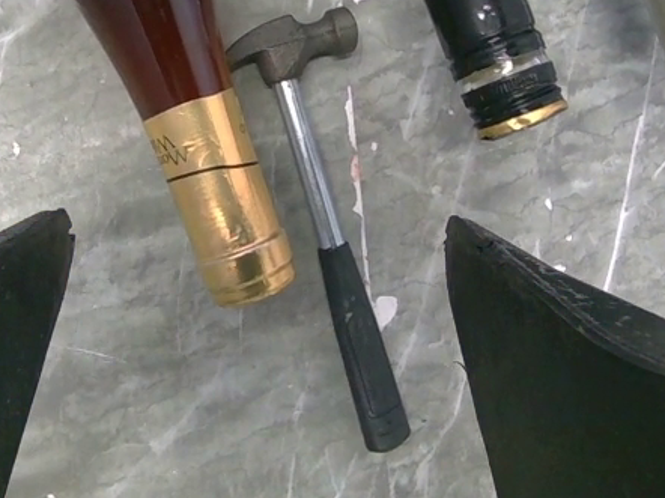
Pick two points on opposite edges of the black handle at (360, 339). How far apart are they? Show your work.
True size ≈ 7.8 cm
Edge pixels: (334, 248), (391, 448)
Size in pixels = sqrt((391 - 334)^2 + (448 - 248)^2) = 208 px
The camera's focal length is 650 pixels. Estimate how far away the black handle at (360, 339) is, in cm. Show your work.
Depth = focal length * true size / size in pixels = 650 * 7.8 / 208 = 24.4 cm
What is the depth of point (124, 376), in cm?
23.4
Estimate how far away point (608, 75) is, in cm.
28.4
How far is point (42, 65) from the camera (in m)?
0.232
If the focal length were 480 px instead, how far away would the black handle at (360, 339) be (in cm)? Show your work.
Depth = focal length * true size / size in pixels = 480 * 7.8 / 208 = 18.0 cm
